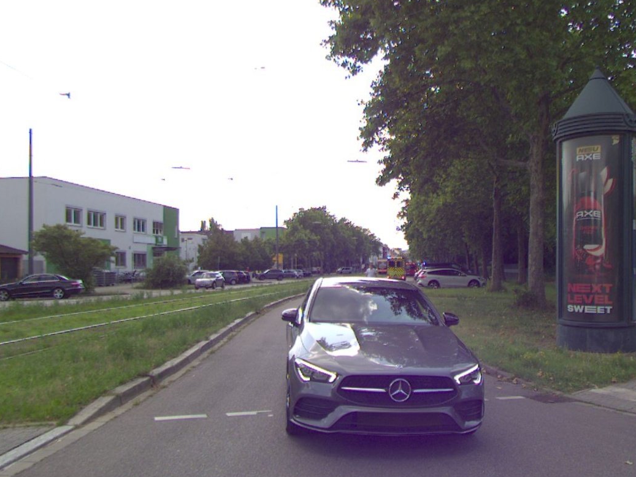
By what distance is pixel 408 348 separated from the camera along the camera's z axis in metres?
5.23

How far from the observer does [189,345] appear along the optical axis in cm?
1119

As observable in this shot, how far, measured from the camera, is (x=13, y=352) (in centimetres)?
1113

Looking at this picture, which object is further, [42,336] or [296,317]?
[42,336]

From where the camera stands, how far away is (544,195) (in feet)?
61.5

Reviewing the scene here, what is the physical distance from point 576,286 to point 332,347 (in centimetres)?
796

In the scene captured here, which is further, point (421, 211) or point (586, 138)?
point (421, 211)

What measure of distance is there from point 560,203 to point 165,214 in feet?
232

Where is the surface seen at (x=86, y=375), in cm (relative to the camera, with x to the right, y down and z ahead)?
(-307, 175, 814)

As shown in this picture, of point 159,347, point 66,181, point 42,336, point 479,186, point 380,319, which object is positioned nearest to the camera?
point 380,319

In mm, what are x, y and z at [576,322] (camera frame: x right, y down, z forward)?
(4978, 1552, 11476)

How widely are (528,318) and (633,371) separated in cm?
637

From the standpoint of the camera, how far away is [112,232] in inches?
2565

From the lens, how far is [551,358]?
9.42 m

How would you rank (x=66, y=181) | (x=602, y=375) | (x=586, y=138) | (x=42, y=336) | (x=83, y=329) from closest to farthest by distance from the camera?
1. (x=602, y=375)
2. (x=586, y=138)
3. (x=42, y=336)
4. (x=83, y=329)
5. (x=66, y=181)

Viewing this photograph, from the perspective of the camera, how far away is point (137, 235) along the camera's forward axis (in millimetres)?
70463

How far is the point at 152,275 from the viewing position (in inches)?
2048

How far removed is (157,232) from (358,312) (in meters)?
71.0

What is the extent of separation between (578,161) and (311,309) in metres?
6.92

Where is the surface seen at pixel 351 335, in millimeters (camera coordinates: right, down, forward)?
(311, 860, 5562)

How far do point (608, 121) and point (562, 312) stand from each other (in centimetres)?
362

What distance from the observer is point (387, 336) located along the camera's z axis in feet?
17.9

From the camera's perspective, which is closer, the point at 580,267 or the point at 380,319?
the point at 380,319
